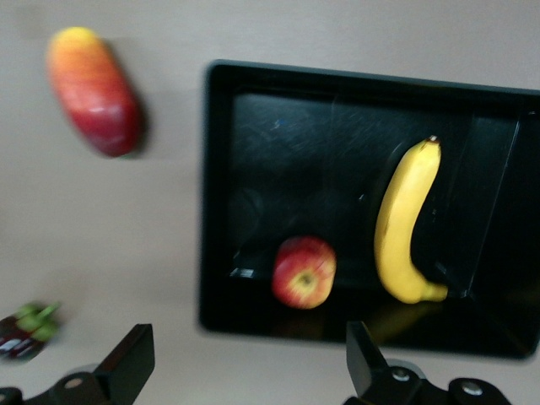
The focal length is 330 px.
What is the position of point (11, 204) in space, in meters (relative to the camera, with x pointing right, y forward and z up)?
(-0.307, 0.380, 0.002)

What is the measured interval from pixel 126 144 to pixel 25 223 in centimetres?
18.3

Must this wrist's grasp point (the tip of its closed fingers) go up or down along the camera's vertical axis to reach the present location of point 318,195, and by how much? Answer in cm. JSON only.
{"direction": "up", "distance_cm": 7.4}

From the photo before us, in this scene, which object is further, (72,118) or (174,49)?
(174,49)

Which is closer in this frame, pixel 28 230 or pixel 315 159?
pixel 315 159

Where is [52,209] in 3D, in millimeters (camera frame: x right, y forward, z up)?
(-258, 381, -4)

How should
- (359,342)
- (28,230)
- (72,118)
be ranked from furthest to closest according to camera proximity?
1. (28,230)
2. (72,118)
3. (359,342)

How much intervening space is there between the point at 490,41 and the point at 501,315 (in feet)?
0.913

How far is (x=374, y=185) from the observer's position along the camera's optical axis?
0.365 metres

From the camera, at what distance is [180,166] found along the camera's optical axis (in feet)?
1.196

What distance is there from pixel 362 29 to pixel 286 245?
0.230 metres

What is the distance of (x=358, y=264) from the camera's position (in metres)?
0.393

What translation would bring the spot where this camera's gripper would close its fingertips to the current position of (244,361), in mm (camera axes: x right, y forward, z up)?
(-28, 276, -148)

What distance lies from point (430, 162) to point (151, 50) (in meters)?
0.303

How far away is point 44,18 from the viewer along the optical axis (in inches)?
12.73

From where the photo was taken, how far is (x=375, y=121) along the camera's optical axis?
344mm

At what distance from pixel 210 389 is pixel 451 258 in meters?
0.364

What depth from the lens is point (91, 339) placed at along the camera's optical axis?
43.5 centimetres

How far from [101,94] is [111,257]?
0.198 m

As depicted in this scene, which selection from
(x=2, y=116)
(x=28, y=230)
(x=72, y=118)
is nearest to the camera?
(x=72, y=118)

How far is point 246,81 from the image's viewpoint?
12.32 inches

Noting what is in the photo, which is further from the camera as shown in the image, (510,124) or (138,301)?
(138,301)

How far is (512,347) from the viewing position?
314 millimetres

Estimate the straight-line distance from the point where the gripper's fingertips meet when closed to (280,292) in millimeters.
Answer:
175

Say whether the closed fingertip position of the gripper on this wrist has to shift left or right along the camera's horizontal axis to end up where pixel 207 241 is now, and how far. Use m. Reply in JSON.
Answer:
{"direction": "left", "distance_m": 0.049}

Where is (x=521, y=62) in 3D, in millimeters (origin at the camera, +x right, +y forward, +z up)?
(248, 325, 143)

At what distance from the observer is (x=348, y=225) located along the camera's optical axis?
0.379 metres
